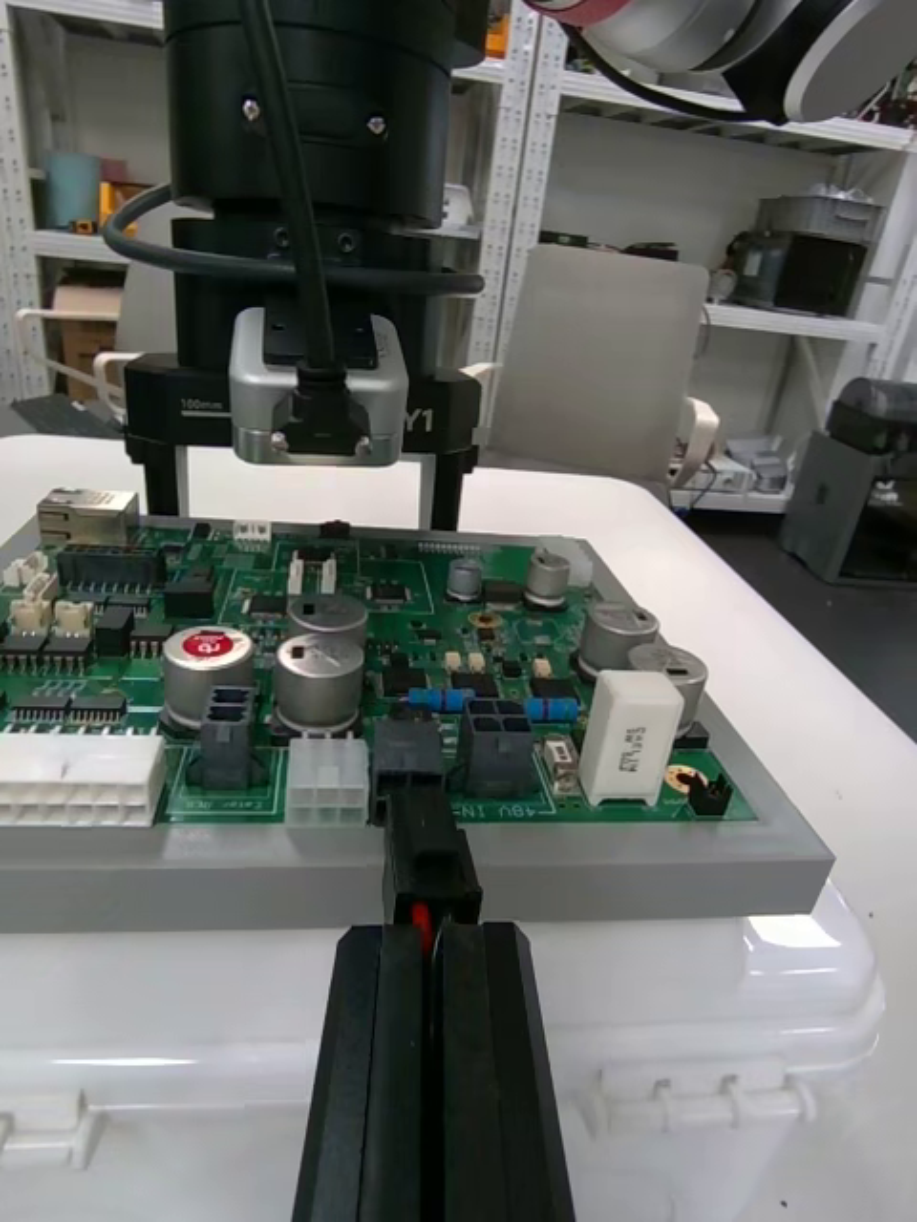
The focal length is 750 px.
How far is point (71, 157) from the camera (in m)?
2.134
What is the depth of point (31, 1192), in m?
0.159
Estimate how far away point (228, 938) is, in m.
0.134
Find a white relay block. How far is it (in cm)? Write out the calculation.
Pixel: (631, 732)
Opposite edges: (617, 798), (644, 673)
Size in the image = √((644 − 617)² + (798 − 673)²) = 128 px
Actual size ≈ 2.4 cm
Distance = focal length × actual size ÷ size in the image = 750 × 2.4 ÷ 128 = 14.1 cm
